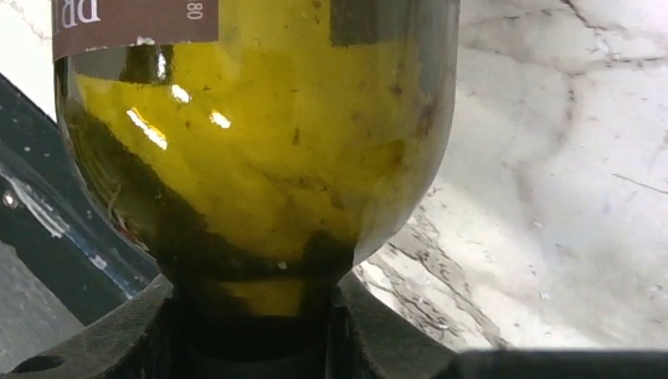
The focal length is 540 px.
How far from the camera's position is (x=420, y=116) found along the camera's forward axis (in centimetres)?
9.5

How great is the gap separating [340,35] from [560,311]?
164mm

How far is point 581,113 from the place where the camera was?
7.13 inches

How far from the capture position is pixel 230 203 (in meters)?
0.09

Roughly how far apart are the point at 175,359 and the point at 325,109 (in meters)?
0.06

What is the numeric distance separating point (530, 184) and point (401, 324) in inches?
4.73

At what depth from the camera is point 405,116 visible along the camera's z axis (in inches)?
3.63

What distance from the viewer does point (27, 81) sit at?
29.9cm

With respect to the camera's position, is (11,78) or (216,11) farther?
(11,78)

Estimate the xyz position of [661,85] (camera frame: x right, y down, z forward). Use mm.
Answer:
(97, -31, 169)

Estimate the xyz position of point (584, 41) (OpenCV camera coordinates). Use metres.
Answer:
(0.077, -0.046, 0.174)

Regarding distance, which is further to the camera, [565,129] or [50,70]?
[50,70]

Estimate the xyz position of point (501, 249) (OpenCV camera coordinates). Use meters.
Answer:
(0.062, 0.022, 0.209)

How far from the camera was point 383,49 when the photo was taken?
87 mm

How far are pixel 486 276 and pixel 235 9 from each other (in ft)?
0.55

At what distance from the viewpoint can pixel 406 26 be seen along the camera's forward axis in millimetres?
90

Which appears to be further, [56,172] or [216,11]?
[56,172]

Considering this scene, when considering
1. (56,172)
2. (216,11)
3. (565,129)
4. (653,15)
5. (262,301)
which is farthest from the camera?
(56,172)

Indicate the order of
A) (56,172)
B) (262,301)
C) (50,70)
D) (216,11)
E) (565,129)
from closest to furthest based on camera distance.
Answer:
(216,11) < (262,301) < (565,129) < (50,70) < (56,172)

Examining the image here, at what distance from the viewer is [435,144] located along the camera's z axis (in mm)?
103

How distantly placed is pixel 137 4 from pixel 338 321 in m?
0.06

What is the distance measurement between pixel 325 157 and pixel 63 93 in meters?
0.05

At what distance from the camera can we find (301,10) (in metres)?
0.08
